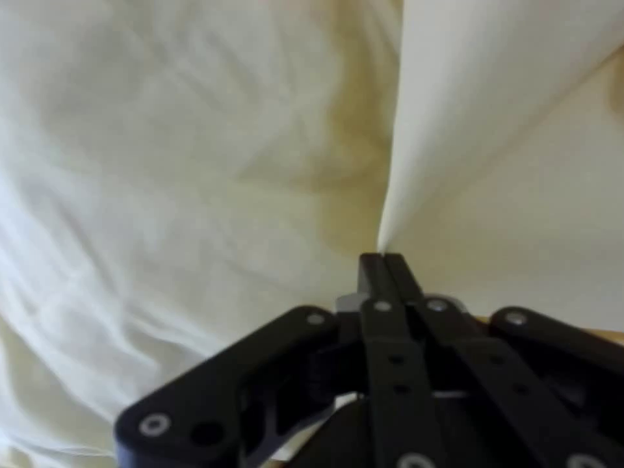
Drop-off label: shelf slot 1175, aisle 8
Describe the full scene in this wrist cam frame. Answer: A black two-fingered gripper with visible screws reaches in from the bottom of the frame, its fingers closed or nearly closed. Pale cream fabric fills most of the view, with wrinkles on the left and a smoother fold rising from the fingertips. A bit of tan surface shows near the lower right edge.
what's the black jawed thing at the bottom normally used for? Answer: Gripping and holding objects
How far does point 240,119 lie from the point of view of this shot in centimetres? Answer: roughly 25.0 cm
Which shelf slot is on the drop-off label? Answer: The label says shelf slot 1175.
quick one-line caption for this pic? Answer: A black robot gripper at the edge of a fold in pale, cream-coloured cloth.
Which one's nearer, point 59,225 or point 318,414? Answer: point 318,414
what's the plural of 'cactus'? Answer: Cacti or cactuses
